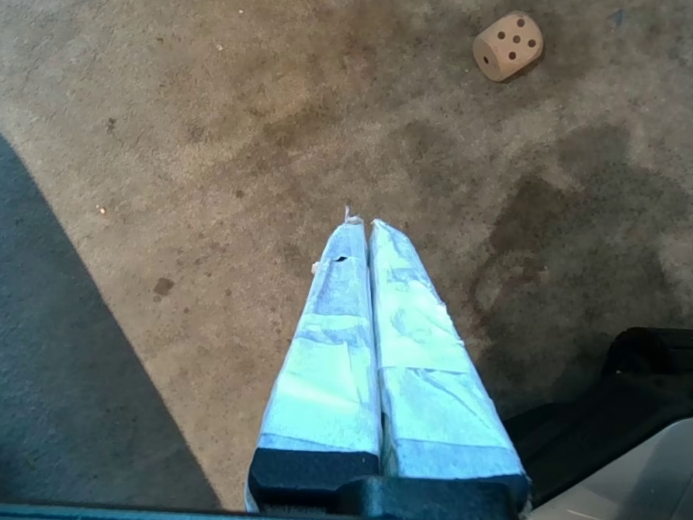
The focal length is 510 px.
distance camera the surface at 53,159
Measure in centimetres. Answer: Close to 54.9 centimetres.
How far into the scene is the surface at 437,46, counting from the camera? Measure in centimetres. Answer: Looks like 54.3 centimetres.
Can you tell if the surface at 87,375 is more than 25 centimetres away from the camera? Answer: yes
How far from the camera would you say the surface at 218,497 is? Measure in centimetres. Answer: It's 61.0 centimetres away.
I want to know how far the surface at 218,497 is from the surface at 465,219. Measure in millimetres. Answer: That's roughly 448 millimetres.
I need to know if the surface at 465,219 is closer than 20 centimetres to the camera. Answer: no
